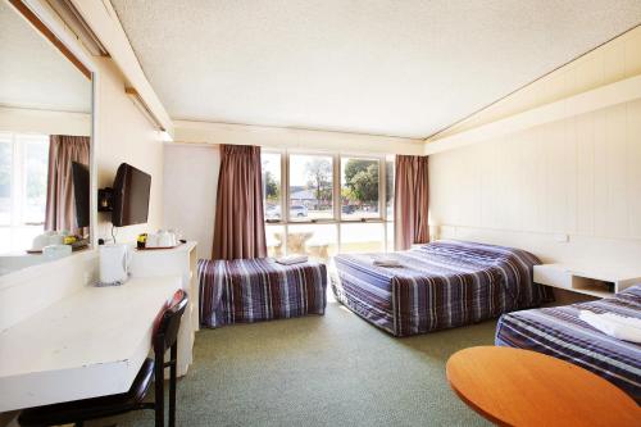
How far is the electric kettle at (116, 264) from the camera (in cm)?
180.8
